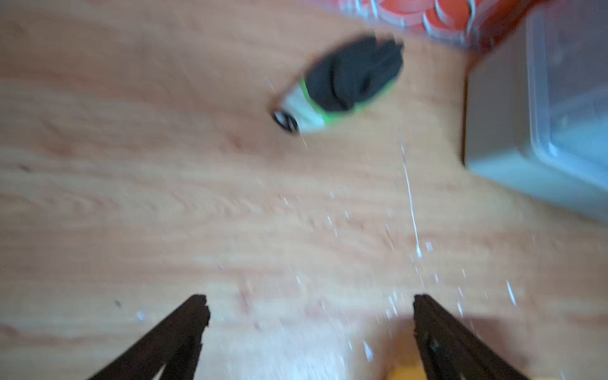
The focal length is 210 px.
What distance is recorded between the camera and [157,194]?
25.1 centimetres

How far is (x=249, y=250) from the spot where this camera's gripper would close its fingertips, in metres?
0.181

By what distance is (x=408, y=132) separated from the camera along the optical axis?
34.8 centimetres

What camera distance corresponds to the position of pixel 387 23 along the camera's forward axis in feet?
1.274

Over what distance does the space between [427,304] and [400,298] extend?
249 mm

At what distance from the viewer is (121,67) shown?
0.885 ft

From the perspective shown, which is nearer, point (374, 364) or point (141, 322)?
point (141, 322)

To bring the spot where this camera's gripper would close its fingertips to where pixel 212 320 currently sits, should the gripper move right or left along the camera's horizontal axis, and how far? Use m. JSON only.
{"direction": "left", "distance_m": 0.105}

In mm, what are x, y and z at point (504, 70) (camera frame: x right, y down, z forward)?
(297, -161, 317)

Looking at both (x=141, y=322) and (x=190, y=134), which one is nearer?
(x=141, y=322)

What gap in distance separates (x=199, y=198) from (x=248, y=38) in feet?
0.763

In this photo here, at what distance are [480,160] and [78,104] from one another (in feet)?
1.797

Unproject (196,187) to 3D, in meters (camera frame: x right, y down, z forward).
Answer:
(-0.134, 0.002, 0.262)

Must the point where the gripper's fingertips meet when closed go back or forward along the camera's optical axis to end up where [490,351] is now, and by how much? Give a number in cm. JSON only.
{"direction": "back", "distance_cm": 3.9}

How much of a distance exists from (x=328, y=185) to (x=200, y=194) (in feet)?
0.545

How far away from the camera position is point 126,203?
0.242m

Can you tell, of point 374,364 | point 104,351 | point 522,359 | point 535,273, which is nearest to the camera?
point 104,351

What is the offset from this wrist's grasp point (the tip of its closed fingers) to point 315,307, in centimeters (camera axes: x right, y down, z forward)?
(1.2, 9.1, 17.0)

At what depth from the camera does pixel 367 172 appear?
0.317 meters

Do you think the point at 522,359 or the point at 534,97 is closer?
the point at 534,97

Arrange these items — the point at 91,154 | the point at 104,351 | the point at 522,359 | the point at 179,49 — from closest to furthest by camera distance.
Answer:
the point at 104,351 → the point at 91,154 → the point at 179,49 → the point at 522,359

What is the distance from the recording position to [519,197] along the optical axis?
37.4 cm

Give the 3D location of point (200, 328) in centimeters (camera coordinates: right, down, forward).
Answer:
(-4.6, 5.9, 9.4)

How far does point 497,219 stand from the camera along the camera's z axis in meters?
0.354

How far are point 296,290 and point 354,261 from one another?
0.280ft

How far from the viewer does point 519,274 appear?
34.2 cm

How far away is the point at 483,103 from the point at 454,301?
0.293 m
